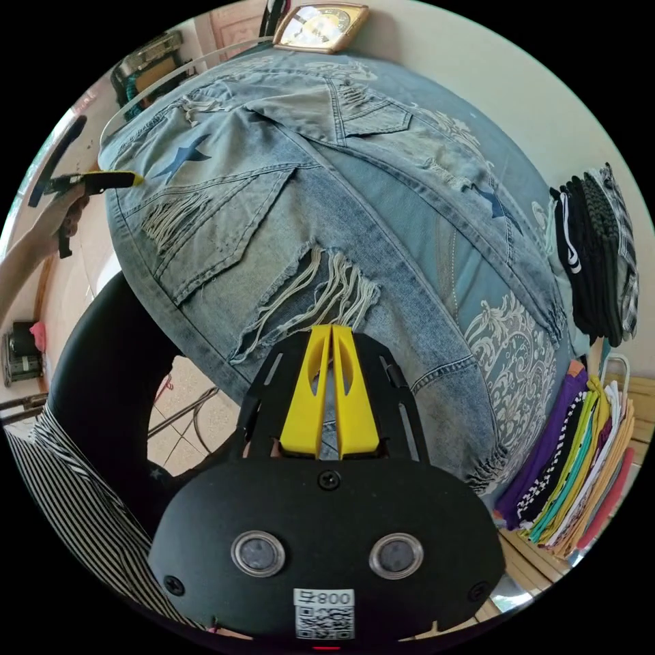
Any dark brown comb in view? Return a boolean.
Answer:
False
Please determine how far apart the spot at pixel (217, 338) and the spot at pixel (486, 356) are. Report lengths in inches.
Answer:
15 inches.
